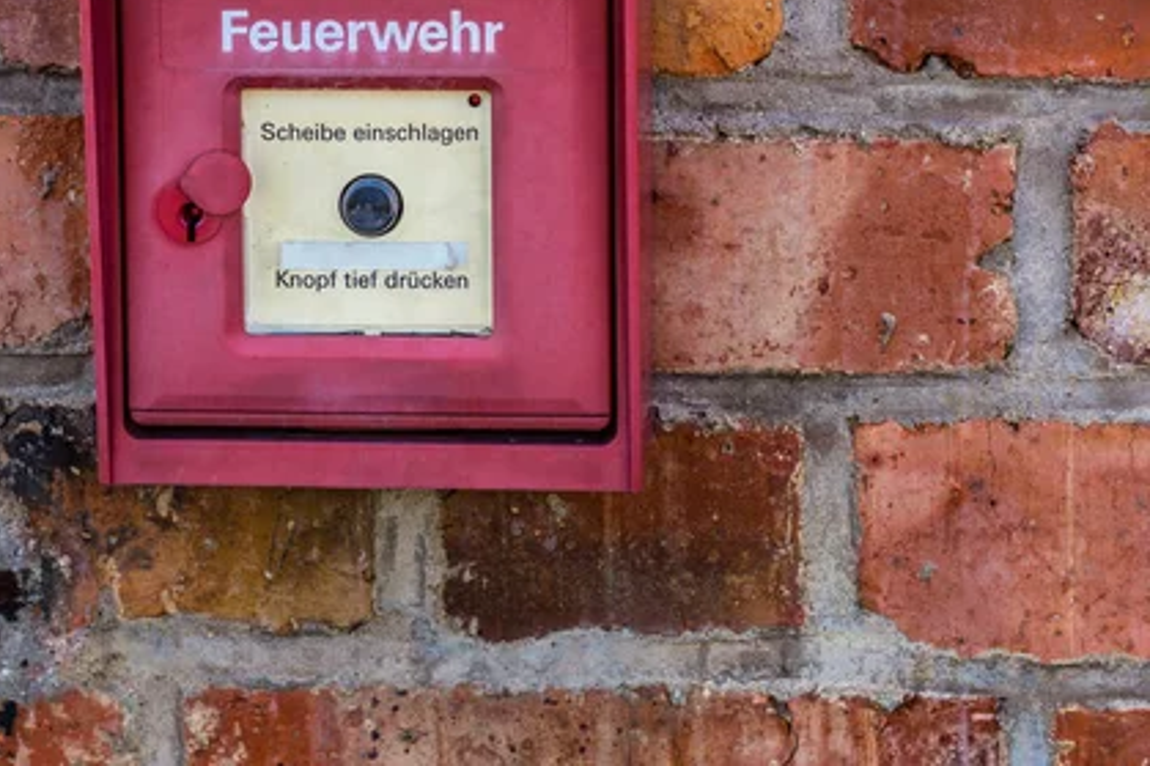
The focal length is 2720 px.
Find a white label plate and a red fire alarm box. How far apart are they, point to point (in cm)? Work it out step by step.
White label plate: pixel (341, 259), depth: about 84.7 cm
Red fire alarm box: pixel (366, 174), depth: about 84.3 cm
Difference in the image plane: about 2.7 cm
Depth difference = 84.7 - 84.3 = 0.4 cm
Distance = sqrt(difference in the image plane^2 + depth difference^2) = sqrt(2.7^2 + 0.4^2) = 2.7 cm
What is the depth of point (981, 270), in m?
0.91
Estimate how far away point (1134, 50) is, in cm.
90.1
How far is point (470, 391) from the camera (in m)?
0.85
